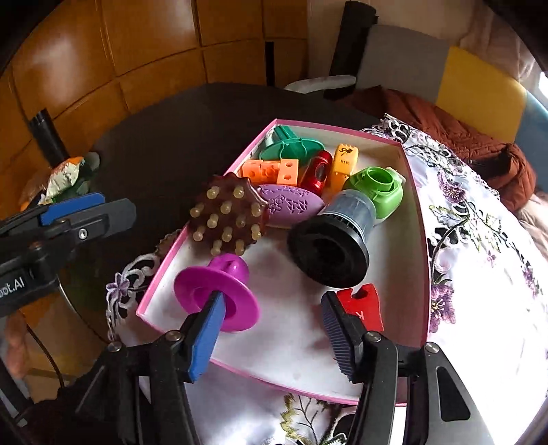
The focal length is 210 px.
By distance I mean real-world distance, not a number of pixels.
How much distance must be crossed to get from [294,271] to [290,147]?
13.8 centimetres

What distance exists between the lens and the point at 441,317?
0.128 metres

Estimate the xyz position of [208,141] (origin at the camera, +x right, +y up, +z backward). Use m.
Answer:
(-0.104, 0.158, -0.303)

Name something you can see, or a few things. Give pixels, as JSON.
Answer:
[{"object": "floral lace cloth", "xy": [480, 246]}]

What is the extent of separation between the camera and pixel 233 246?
15.5cm

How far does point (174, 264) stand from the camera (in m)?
0.146

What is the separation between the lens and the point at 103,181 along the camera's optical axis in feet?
0.921

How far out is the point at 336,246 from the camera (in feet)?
0.422

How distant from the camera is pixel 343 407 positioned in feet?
0.339

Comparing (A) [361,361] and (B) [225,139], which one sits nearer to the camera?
(A) [361,361]

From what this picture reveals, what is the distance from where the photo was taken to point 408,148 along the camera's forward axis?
0.275 metres

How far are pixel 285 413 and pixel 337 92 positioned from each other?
3.348ft

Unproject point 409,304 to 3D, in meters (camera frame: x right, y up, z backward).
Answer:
(0.110, -0.052, -0.137)

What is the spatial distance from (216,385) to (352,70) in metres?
1.157

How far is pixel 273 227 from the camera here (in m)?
0.187

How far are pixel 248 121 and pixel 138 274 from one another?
0.312m

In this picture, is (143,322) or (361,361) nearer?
(361,361)

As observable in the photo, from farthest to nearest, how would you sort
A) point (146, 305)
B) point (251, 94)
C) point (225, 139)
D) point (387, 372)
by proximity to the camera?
point (251, 94)
point (225, 139)
point (146, 305)
point (387, 372)
